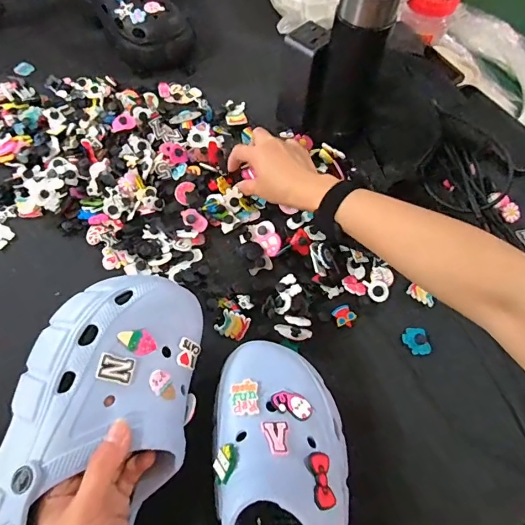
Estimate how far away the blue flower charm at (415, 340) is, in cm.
43.6
